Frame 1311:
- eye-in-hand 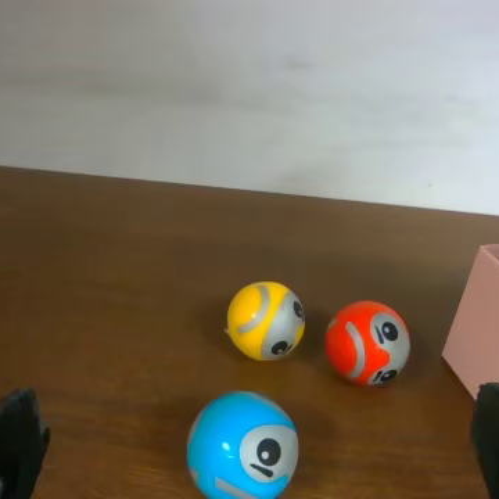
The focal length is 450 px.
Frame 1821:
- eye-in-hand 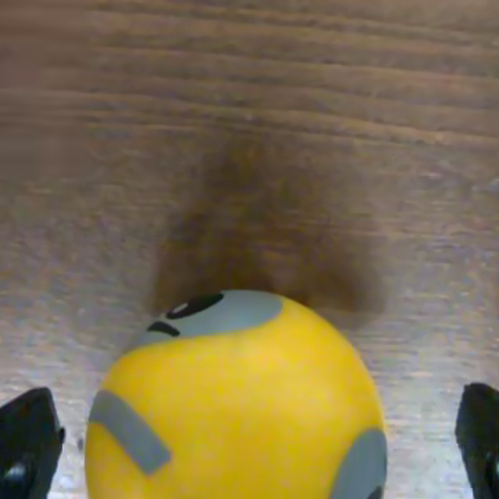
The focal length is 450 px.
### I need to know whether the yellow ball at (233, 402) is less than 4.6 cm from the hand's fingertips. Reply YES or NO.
YES

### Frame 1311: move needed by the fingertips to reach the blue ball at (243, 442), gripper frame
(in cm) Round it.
left: 1, down: 11 and forward: 8

